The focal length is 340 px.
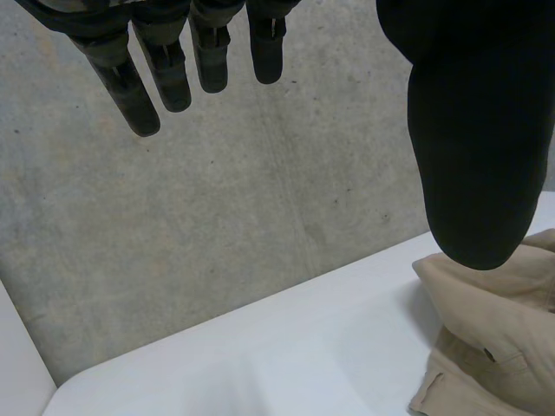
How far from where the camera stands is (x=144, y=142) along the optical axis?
0.65 m

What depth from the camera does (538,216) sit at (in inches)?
30.63

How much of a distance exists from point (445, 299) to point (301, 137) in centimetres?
42.7

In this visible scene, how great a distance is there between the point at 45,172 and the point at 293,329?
0.54 meters

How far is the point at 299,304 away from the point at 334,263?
0.480 feet

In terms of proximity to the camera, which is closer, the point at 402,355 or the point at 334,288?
the point at 402,355

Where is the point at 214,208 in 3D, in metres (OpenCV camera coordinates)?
(-0.131, -0.005, 0.702)

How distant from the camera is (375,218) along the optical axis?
31.66 inches

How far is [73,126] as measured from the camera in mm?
613

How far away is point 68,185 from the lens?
0.62 m

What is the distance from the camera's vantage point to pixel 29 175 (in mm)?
607

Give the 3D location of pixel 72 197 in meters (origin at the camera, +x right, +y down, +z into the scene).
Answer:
(-0.384, -0.026, 0.630)

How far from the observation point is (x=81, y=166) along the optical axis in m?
0.63

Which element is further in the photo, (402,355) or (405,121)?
(405,121)

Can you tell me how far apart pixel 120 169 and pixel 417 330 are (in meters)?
0.60

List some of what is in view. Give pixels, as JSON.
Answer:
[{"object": "shorts", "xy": [486, 347]}]

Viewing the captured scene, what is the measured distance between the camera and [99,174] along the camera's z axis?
2.087 ft
